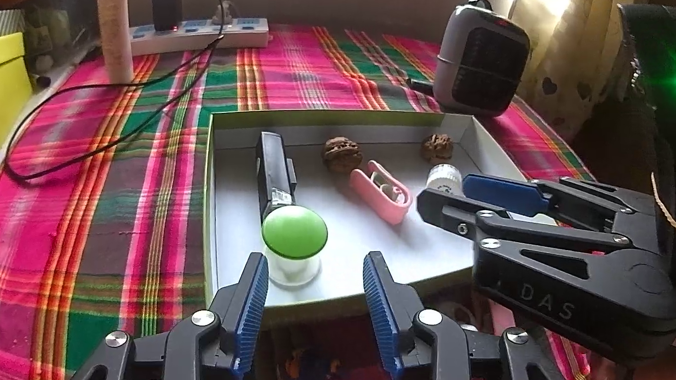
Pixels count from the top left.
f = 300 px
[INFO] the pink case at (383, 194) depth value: 19.6 cm.
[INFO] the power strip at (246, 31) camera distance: 37.1 cm.
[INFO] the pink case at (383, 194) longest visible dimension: 4.3 cm.
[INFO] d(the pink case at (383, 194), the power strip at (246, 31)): 31.3 cm.
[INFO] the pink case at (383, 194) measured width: 2.6 cm.
